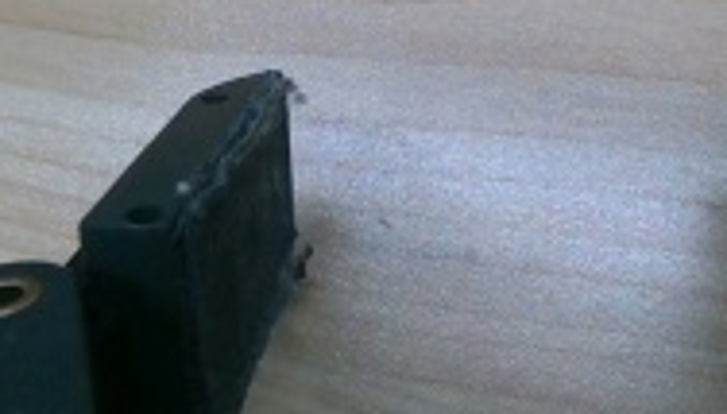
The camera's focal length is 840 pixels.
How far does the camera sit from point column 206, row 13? 0.125 metres from the camera.
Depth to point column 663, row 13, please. Roughly 0.117 metres.
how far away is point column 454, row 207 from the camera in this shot The camera is 0.110 metres from point column 454, row 207.
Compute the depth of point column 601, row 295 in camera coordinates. Somewhere near 0.103 metres.
